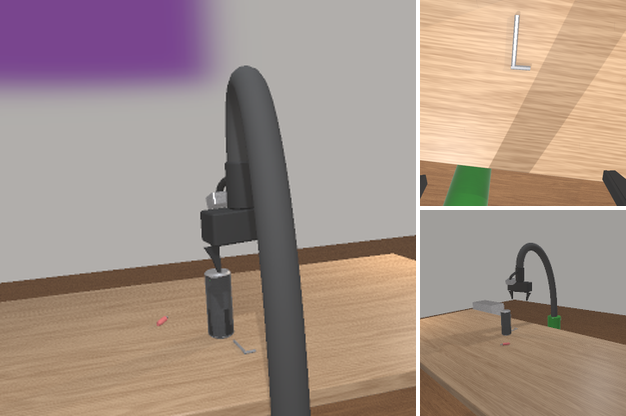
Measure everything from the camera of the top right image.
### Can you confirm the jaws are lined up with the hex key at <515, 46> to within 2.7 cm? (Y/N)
N

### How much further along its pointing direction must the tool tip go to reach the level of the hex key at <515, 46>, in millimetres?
approximately 167 mm

